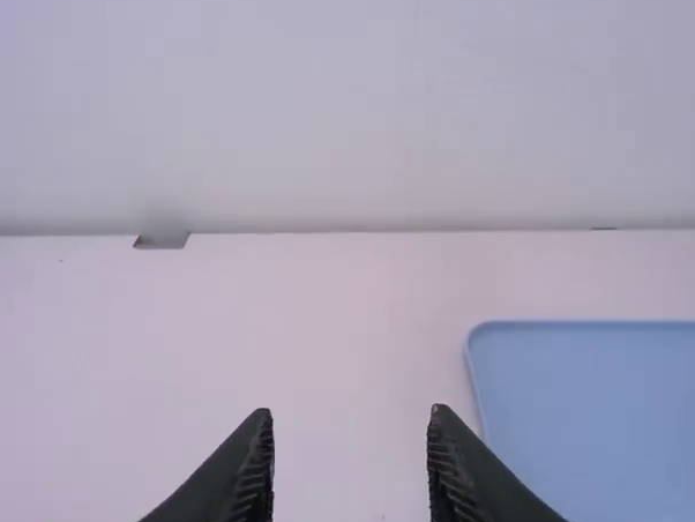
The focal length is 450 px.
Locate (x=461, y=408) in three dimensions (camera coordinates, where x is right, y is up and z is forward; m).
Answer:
(0.095, -0.123, 0.375)

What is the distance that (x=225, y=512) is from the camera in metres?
0.061

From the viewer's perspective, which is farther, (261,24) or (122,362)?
(261,24)

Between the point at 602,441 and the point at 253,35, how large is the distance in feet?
1.605

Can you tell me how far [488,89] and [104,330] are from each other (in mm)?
478

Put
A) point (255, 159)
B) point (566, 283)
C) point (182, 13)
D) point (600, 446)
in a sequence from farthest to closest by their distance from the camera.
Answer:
point (255, 159), point (566, 283), point (182, 13), point (600, 446)

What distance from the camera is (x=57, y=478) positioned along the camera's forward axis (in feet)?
1.090

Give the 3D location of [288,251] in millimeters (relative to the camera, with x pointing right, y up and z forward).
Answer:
(-72, 12, 553)

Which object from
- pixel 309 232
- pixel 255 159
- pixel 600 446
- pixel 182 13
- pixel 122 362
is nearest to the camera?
pixel 600 446

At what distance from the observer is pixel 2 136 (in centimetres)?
53.4

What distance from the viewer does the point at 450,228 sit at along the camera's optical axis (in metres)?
0.608

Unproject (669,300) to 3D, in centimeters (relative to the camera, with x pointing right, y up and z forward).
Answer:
(34.2, -4.2, 47.4)

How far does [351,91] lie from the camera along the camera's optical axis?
501 millimetres

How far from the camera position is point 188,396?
1.274 feet

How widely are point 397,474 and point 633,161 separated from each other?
46.7cm

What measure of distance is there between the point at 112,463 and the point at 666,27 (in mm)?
648

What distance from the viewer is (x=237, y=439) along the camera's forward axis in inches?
3.03

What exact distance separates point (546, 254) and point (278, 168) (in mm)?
341

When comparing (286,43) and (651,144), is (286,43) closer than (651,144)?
Yes

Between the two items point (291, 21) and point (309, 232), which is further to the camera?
point (309, 232)

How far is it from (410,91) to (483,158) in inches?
4.86

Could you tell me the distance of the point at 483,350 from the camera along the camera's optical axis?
42.0cm

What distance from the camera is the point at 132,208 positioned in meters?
0.592
